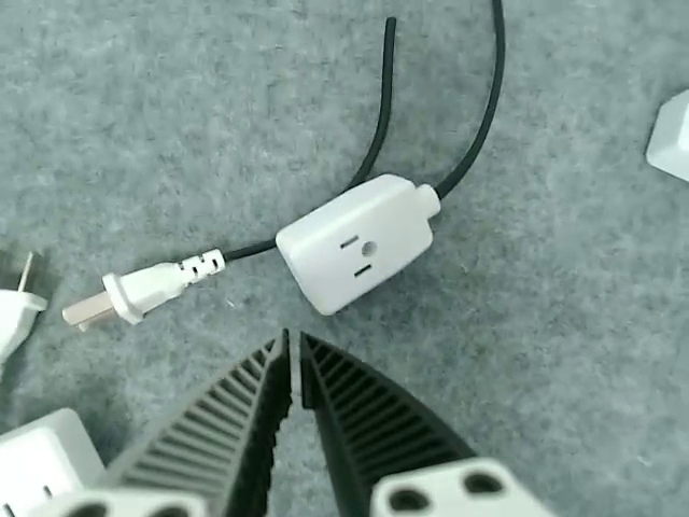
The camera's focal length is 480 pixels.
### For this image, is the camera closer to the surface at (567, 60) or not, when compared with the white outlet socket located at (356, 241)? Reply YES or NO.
NO

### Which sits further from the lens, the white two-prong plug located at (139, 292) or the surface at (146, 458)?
the white two-prong plug located at (139, 292)

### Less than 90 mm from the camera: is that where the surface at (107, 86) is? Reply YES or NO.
NO

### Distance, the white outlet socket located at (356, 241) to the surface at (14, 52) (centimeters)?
15.1 cm

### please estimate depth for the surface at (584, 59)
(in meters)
0.205 m

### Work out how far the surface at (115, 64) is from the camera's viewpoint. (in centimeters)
18.8 cm

